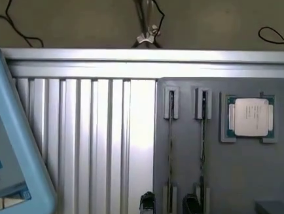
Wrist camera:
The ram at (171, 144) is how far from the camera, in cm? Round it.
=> 30 centimeters.
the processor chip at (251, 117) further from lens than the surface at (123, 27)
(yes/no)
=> No.
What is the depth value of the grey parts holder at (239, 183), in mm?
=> 290 millimeters.
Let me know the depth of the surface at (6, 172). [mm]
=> 280 millimeters.
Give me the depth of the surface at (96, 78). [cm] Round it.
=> 32 centimeters.
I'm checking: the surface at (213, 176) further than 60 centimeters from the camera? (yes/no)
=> No.
